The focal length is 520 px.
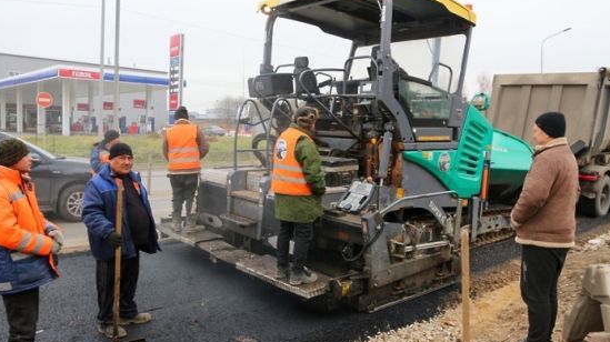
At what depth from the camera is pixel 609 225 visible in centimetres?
917

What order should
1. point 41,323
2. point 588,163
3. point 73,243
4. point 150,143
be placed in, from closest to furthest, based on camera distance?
1. point 41,323
2. point 73,243
3. point 588,163
4. point 150,143

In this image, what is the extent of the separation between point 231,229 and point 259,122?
131 centimetres

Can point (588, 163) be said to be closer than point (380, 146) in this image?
No

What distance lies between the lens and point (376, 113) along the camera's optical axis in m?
5.11

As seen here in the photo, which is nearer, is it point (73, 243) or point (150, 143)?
point (73, 243)

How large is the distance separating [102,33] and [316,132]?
1514 centimetres

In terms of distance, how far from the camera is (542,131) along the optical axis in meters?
3.81

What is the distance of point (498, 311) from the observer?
498 cm

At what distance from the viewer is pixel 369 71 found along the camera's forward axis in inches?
218

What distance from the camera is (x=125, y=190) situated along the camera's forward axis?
4146 millimetres

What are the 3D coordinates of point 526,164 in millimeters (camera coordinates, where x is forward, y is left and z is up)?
(7579, -3156, 86)

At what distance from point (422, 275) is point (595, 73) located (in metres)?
5.96

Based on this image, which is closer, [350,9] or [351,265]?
[351,265]

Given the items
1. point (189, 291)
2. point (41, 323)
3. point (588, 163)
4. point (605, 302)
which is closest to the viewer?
point (605, 302)

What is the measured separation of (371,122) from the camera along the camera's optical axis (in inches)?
213

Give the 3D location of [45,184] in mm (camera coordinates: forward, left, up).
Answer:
(7992, 4057, -216)

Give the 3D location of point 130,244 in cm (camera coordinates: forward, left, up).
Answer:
(412, 140, -59)

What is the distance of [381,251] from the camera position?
183 inches

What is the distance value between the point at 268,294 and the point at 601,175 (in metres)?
7.31

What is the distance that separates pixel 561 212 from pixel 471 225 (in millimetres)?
2583

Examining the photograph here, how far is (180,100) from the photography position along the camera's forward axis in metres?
16.5

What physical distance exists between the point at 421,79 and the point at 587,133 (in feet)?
16.7
